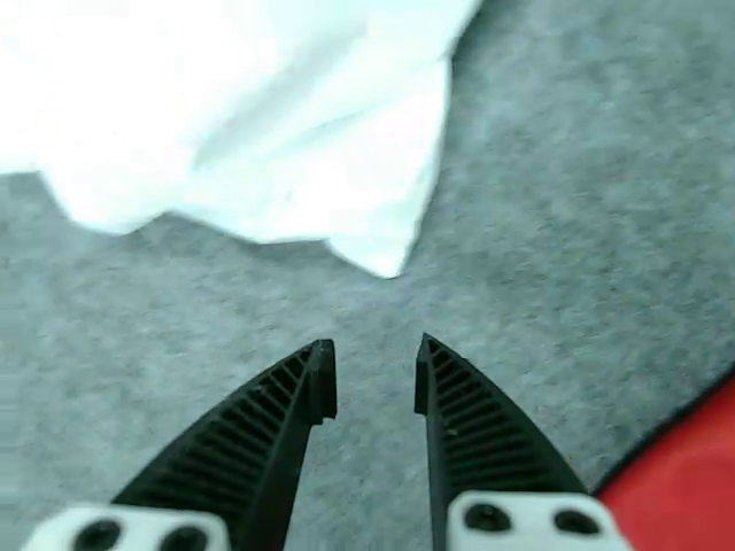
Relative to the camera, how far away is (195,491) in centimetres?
8.3

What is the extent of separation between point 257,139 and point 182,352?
0.095 m

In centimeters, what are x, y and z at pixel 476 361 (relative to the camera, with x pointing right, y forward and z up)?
(4.7, 20.1, -3.5)

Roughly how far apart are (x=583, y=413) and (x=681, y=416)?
41mm

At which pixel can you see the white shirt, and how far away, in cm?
(264, 114), 13.4 cm

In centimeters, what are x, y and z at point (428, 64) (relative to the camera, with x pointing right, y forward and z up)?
(2.0, 14.3, 5.6)

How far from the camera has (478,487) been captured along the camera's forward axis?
8.2cm

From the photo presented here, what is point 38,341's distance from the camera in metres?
0.194

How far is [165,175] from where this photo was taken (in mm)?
129

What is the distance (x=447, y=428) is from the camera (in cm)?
9.7

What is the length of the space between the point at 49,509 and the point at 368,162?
19.6 centimetres

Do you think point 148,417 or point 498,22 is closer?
point 498,22

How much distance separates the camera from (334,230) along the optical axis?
150 mm

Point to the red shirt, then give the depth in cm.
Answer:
(677,481), 21.2 cm

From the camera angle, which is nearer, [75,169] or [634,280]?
[75,169]

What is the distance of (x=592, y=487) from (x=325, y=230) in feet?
0.542

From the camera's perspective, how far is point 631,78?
0.170 m

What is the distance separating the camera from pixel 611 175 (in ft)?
0.590

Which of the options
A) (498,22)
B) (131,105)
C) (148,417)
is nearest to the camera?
(131,105)
